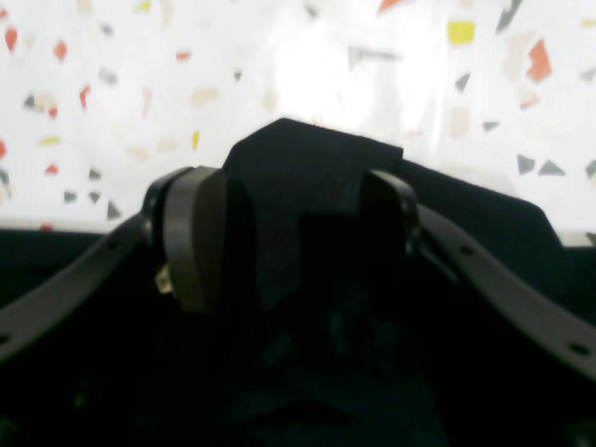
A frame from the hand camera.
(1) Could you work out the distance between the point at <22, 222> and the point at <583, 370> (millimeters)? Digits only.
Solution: 226
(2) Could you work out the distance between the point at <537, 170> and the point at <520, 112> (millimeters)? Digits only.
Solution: 25
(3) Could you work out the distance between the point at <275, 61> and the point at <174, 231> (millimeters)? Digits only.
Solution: 102
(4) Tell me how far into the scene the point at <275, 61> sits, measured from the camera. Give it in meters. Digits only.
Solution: 0.149
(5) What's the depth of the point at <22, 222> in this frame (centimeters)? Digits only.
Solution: 17.5
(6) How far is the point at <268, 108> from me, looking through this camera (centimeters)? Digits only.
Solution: 15.2
